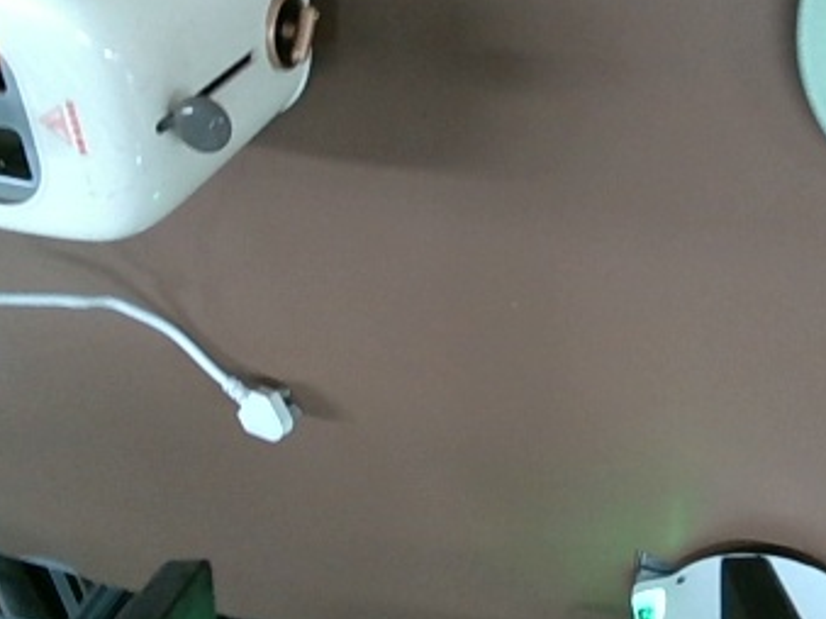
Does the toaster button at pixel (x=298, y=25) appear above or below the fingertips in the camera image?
above
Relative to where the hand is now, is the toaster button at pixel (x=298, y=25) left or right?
left
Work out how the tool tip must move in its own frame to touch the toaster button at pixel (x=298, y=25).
left: 10.8 centimetres, up: 11.6 centimetres and forward: 32.1 centimetres
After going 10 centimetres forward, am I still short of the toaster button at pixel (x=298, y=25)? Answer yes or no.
yes
